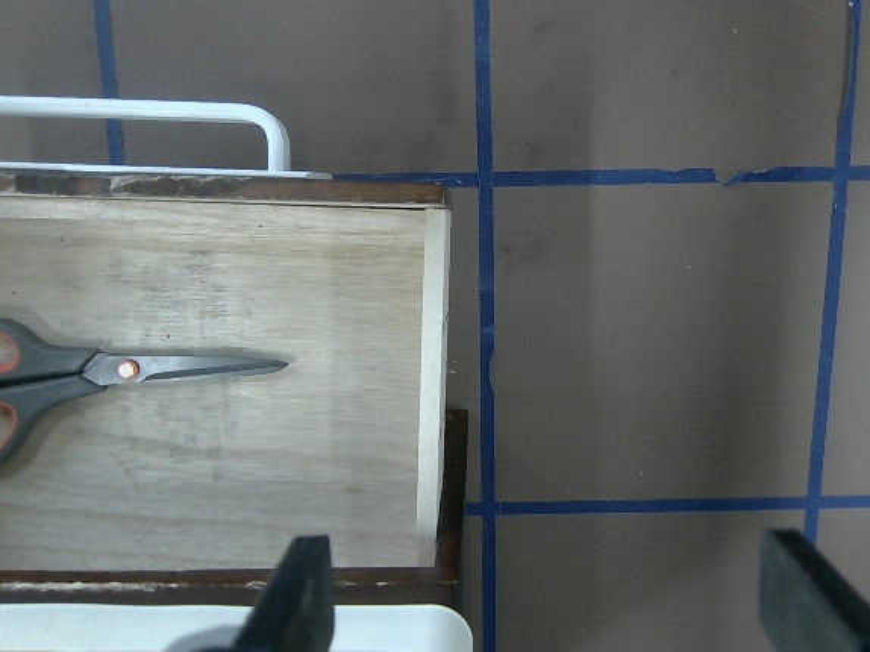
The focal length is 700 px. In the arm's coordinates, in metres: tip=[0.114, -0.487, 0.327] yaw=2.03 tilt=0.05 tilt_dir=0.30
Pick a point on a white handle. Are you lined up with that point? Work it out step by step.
White handle: at (11, 105)
Spot straight below the gripper: (510, 306)
Gap right in the picture ≈ -0.225 m
Gap up in the picture ≈ 0.121 m
Picture right, in the arm's axes = (cos(yaw), sin(yaw)) = (cos(2.03), sin(2.03)) = (-0.443, 0.896)
Picture up, in the arm's axes = (-sin(yaw), cos(yaw)) = (-0.896, -0.443)
Move = gap right × picture right + gap up × picture up = -0.225 × (-0.443, 0.896) + 0.121 × (-0.896, -0.443) = (-0.009, -0.255) m
Goal = tip + move = (0.114, -0.487) + (-0.009, -0.255) = (0.105, -0.742) m
Distance to move = √((-0.009)² + (-0.255)²) = 0.255 m
Lined up (within 0.02 m)? 0.255 ≥ 0.02, so no
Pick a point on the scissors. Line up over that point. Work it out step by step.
Scissors: at (41, 375)
Spot straight below the gripper: (510, 306)
Gap right in the picture ≈ -0.235 m
Gap up in the picture ≈ -0.008 m
Picture right, in the arm's axes = (cos(yaw), sin(yaw)) = (cos(2.03), sin(2.03)) = (-0.443, 0.896)
Picture up, in the arm's axes = (-sin(yaw), cos(yaw)) = (-0.896, -0.443)
Move = gap right × picture right + gap up × picture up = -0.235 × (-0.443, 0.896) + (-0.008) × (-0.896, -0.443) = (0.111, -0.207) m
Goal = tip + move = (0.114, -0.487) + (0.111, -0.207) = (0.225, -0.694) m
Distance to move = √(0.111² + (-0.207)²) = 0.235 m
Lined up already (within 0.02 m)? 0.235 ≥ 0.02, so no
